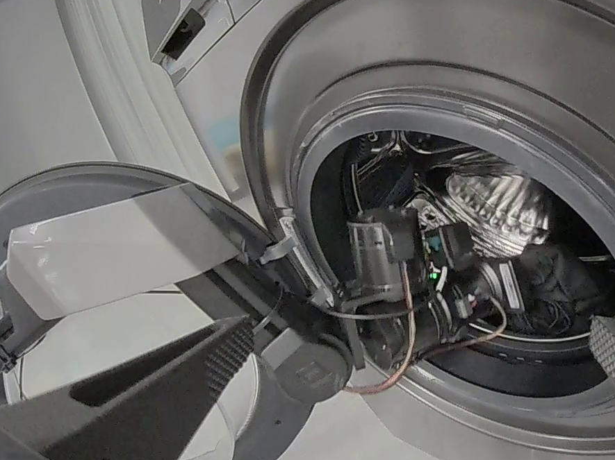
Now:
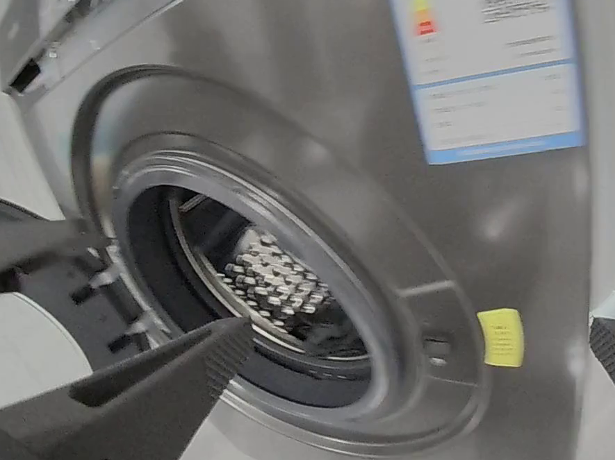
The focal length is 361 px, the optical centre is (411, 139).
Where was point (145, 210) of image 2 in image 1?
[327, 174]
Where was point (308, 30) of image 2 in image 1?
out of view
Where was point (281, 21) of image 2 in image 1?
out of view
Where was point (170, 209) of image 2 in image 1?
[351, 174]
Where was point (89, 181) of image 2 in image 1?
[261, 147]
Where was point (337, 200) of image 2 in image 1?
out of view
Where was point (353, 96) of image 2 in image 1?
out of view
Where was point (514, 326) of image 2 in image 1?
out of view
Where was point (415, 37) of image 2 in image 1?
out of view
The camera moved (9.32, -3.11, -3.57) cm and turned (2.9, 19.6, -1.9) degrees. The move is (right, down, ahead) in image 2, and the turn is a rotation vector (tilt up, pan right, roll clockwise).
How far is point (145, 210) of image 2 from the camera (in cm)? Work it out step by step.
Same point in image 1: (327, 174)
Lens distortion: too large to triangulate
Depth ≈ 31.5 cm
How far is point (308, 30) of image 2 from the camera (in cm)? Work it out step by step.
Same point in image 1: out of view, so can't triangulate
Depth ≈ 16.0 cm
